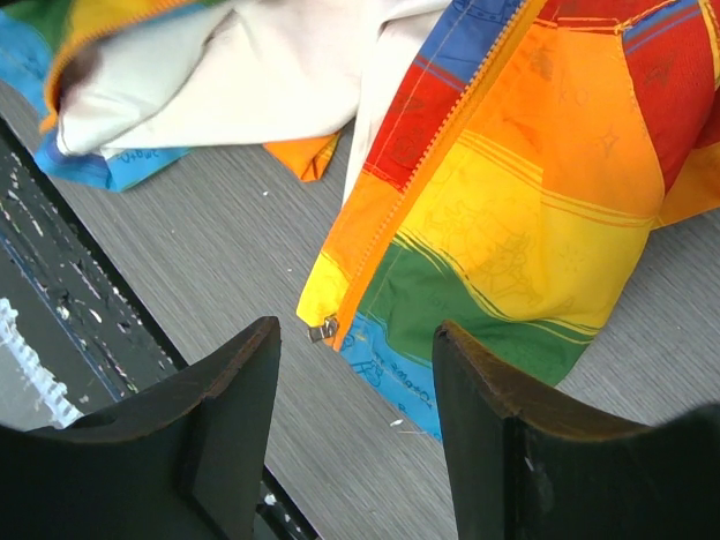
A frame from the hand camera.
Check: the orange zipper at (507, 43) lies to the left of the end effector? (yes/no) No
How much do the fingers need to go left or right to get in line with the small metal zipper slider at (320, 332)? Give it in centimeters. Something like 2.3 centimeters to the left.
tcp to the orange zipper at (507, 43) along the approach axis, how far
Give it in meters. 0.126 meters or so.
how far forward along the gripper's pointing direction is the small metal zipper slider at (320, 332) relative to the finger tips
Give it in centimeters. Close to 8.2 centimeters.
